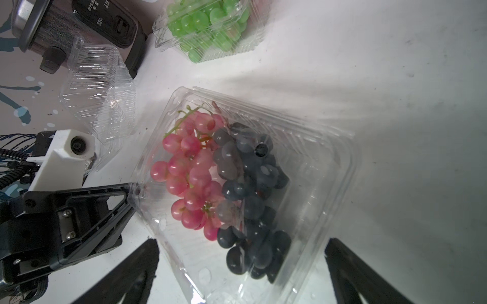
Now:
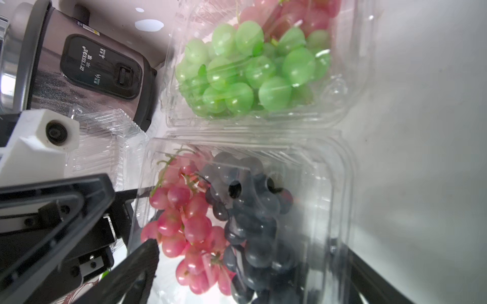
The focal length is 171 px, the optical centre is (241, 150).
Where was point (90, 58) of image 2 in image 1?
[96, 4]
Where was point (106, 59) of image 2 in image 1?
[108, 11]
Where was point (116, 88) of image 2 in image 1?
[114, 34]
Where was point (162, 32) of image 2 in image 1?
[156, 4]
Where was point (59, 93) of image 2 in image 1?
[67, 24]
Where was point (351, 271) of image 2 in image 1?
on the gripper
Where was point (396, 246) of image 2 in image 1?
[270, 89]
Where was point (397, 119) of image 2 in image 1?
[279, 36]
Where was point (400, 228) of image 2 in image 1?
[273, 81]
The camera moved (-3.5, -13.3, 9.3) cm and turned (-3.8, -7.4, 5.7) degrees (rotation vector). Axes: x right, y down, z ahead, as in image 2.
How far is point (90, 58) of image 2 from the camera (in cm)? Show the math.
In image 1: (96, 4)
Lens distortion: small, but non-square pixels can throw off triangulation
Depth by eye ~ 26.5 cm
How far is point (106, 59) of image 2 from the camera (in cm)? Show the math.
In image 1: (108, 11)
Lens distortion: small, but non-square pixels can throw off triangulation
Depth by eye ~ 28.0 cm
